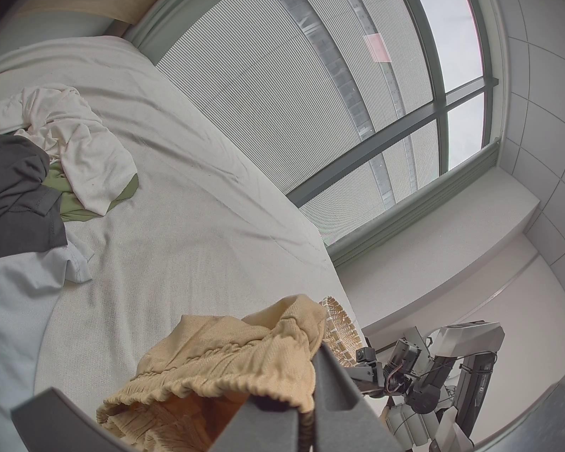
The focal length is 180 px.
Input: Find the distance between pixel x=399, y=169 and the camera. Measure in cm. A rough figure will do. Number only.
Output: 147
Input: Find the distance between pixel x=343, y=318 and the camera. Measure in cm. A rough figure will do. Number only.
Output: 68
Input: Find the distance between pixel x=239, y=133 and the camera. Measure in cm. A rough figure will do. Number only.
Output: 114
